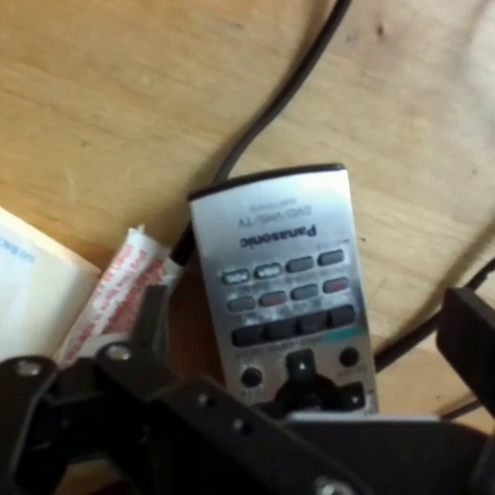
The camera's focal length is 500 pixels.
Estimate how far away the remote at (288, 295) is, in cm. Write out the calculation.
Real size ≈ 4.9 cm
Edge pixels: (209, 307), (361, 286)
Apparent size = √((361 − 209)² + (307 − 286)²) = 153 px
Distance = focal length × real size / apparent size = 500 × 4.9 / 153 = 16.0 cm
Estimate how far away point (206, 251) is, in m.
0.159
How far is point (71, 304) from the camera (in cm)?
16.6
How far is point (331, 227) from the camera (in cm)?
15.7
